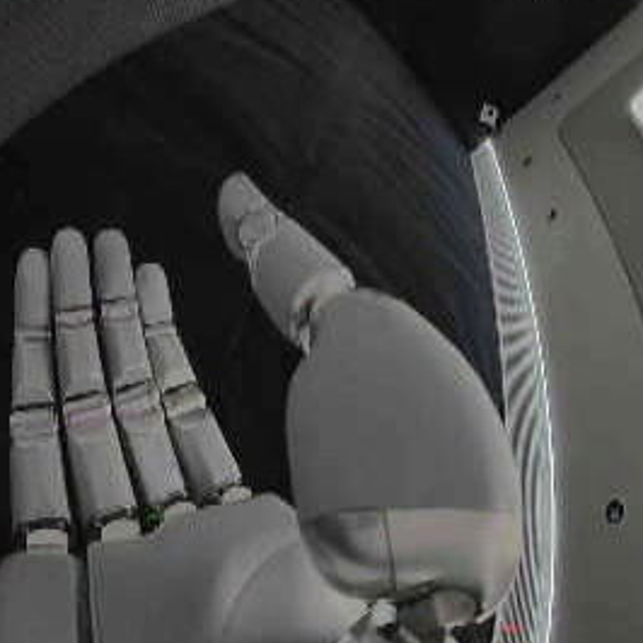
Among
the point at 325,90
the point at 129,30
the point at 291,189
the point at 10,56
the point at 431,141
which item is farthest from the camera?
the point at 431,141

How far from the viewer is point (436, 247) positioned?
1510 mm

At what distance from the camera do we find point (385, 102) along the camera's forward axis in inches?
66.35

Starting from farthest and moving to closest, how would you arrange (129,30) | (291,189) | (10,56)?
(291,189), (129,30), (10,56)

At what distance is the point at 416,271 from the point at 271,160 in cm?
69.5

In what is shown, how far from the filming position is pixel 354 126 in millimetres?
1373

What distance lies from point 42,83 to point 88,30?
0.229 ft

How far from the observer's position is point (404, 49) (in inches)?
87.40

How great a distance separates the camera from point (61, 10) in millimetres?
176

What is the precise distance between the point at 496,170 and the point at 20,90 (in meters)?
2.83

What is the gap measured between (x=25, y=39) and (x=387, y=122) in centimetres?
171.0

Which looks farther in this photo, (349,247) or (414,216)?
(414,216)

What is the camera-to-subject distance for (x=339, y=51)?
1.56 meters

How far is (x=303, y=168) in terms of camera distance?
1067mm

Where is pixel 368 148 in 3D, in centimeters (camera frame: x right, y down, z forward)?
(22.8, -61.2, 138.7)

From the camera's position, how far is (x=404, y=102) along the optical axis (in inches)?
74.15

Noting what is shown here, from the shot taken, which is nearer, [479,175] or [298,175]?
[298,175]

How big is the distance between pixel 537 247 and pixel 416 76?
1.38m

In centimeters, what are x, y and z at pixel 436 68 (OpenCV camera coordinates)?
(98.4, -157.9, 226.5)

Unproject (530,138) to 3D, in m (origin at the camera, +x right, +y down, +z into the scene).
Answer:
(1.632, -1.063, 2.107)

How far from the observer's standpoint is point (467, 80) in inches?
89.74

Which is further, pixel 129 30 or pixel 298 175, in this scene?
pixel 298 175

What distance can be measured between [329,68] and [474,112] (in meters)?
1.64
